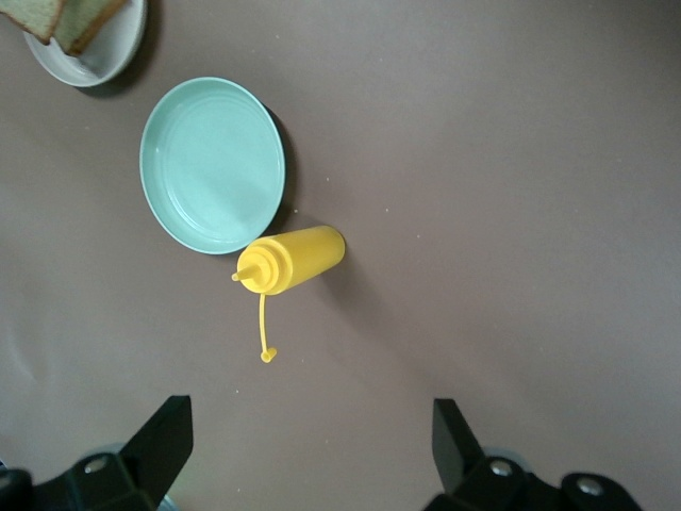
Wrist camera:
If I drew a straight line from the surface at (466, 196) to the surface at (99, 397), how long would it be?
About 614 millimeters.
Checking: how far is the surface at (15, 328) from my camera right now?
About 670 millimeters.
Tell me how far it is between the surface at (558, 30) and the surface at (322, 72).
About 224 millimeters.
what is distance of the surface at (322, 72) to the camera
About 435 millimeters.
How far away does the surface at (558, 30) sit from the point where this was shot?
About 359 millimeters.
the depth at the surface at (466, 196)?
About 407 millimeters.
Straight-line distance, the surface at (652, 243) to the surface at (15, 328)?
About 880 millimeters.
